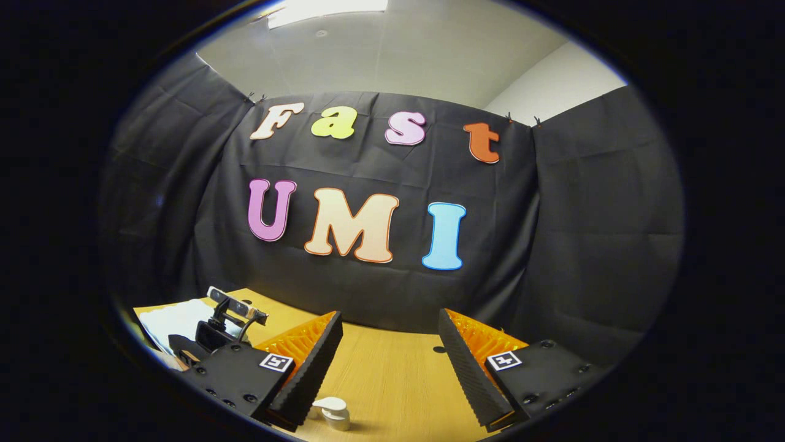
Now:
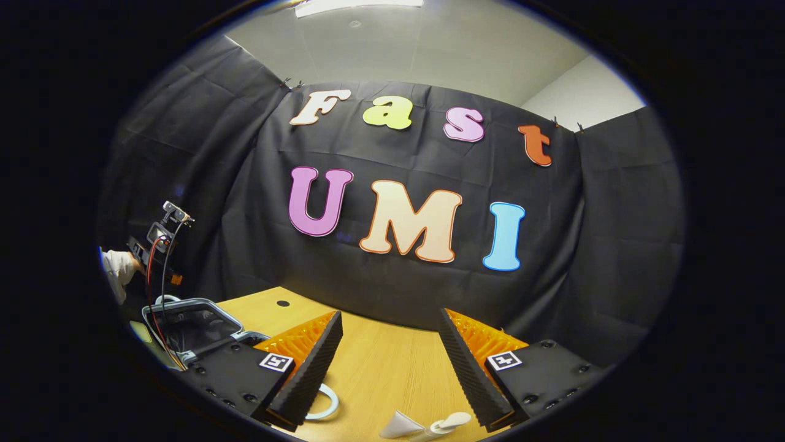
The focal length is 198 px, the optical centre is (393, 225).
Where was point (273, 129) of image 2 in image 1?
[236, 143]
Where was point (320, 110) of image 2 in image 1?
[275, 124]
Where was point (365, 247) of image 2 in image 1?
[309, 250]
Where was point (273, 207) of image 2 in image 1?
[236, 216]
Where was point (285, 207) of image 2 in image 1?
[245, 216]
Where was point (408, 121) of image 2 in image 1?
[351, 130]
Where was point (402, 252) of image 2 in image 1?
[342, 253]
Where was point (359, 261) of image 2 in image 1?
[307, 263]
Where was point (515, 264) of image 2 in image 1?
[457, 263]
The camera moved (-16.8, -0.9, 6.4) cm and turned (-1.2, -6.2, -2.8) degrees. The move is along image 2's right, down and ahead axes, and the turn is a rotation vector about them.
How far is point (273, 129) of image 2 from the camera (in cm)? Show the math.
Match in image 1: (236, 143)
Lens distortion: too large to triangulate
Depth ~ 90.5 cm
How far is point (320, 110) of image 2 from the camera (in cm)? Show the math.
Match in image 1: (275, 124)
Lens distortion: too large to triangulate
Depth ~ 92.4 cm
